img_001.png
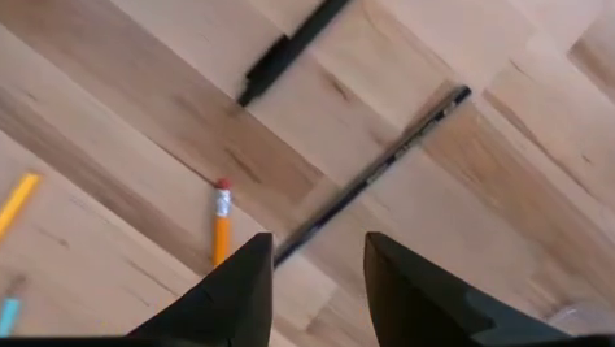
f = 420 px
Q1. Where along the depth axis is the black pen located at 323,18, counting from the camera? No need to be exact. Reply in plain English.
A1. The black pen located at 323,18 appears at a camera distance of 22cm.

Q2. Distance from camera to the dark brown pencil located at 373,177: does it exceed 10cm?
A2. yes

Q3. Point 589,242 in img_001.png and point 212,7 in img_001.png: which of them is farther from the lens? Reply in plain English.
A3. Comparing point 589,242 in img_001.png with point 212,7 in img_001.png, the object at greater depth is point 589,242 in img_001.png.

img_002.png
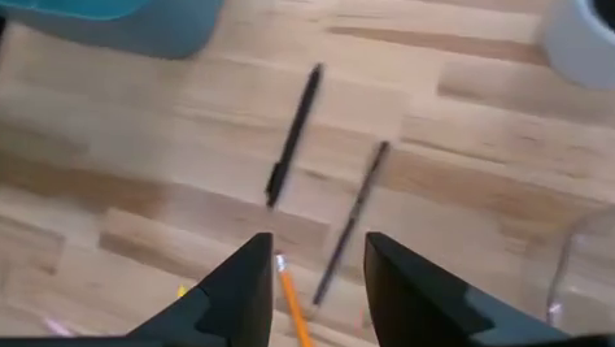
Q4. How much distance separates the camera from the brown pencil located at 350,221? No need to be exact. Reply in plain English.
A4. The brown pencil located at 350,221 has a depth from the camera of 38cm.

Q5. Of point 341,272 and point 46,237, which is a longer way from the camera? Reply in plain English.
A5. Between point 341,272 and point 46,237, the more distant from the lens is point 46,237.

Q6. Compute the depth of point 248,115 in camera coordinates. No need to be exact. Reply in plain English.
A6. The picture puts point 248,115 at a depth of 42cm.

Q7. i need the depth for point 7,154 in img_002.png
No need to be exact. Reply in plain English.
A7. The camera is separated from point 7,154 in img_002.png by 47cm.

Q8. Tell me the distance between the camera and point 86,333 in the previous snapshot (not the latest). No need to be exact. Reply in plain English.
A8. The estimated depth of point 86,333 in the previous snapshot (not the latest) from the camera is 23cm.

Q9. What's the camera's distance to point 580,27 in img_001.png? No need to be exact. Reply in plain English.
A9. Along the camera's viewing axis, point 580,27 in img_001.png is 24cm out.

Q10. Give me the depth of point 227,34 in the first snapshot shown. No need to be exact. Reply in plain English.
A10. The estimated depth of point 227,34 in the first snapshot shown from the camera is 22cm.

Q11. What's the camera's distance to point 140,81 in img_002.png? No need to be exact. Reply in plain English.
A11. Point 140,81 in img_002.png lies at roughly 45cm from the camera.

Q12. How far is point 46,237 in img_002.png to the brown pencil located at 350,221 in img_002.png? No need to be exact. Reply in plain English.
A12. The distance of point 46,237 in img_002.png from the brown pencil located at 350,221 in img_002.png is about 33cm.

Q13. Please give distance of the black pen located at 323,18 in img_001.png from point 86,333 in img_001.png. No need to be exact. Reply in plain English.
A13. The 3D distance between the black pen located at 323,18 in img_001.png and point 86,333 in img_001.png comes to 22cm.

